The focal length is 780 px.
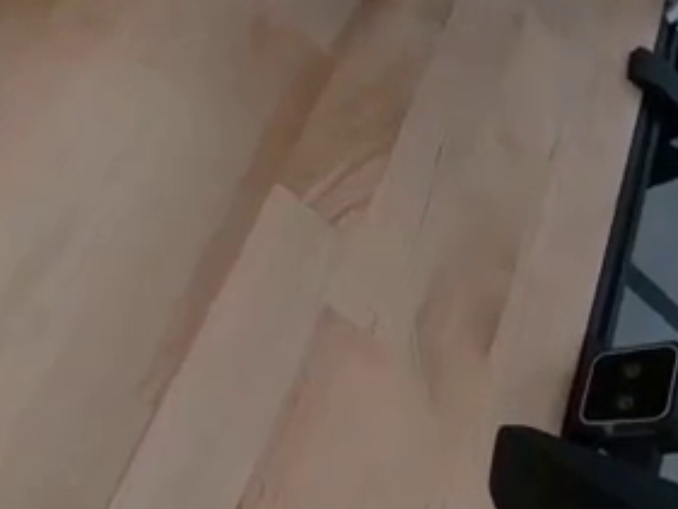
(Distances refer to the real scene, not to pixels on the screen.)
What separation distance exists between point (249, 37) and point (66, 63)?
0.095 metres

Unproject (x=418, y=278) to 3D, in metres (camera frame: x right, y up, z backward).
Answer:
(0.036, -0.012, -0.388)

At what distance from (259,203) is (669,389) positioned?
204 millimetres

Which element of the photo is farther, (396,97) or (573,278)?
(573,278)

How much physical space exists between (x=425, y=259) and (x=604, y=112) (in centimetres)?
20.1

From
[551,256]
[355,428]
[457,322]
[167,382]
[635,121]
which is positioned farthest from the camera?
[635,121]

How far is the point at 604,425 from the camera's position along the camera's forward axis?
0.397 metres

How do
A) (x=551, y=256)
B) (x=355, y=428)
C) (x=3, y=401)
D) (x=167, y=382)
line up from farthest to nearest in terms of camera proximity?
1. (x=551, y=256)
2. (x=355, y=428)
3. (x=167, y=382)
4. (x=3, y=401)

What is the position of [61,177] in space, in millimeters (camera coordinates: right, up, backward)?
(-105, 30, -286)

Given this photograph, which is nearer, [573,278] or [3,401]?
[3,401]

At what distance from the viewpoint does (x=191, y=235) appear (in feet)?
1.035

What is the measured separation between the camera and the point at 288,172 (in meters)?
0.357

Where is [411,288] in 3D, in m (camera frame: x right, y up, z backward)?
(0.032, -0.017, -0.383)

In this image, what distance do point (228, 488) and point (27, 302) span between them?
0.104 metres

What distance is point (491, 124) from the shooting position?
45.9 centimetres

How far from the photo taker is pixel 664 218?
2.220 metres

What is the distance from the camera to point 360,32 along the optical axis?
0.416m

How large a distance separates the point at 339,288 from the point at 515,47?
218 mm

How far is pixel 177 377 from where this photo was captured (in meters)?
0.291

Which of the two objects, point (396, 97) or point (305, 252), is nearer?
point (305, 252)

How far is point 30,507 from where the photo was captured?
0.241 metres

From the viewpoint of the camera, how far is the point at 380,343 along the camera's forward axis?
36.1cm

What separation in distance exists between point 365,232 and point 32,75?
0.541 feet
